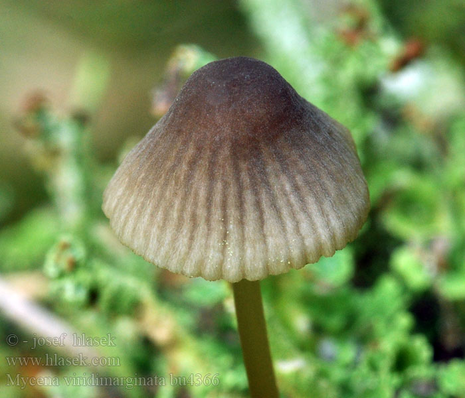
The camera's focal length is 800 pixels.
Q: How far off is the mushroom cap from whoever took this picture?
(1) 5.0 centimetres
(2) 2.9 centimetres
(3) 8.5 centimetres
A: (1) 5.0 centimetres
Q: What's the actual width across the mushroom cap?
A: 1.6 centimetres
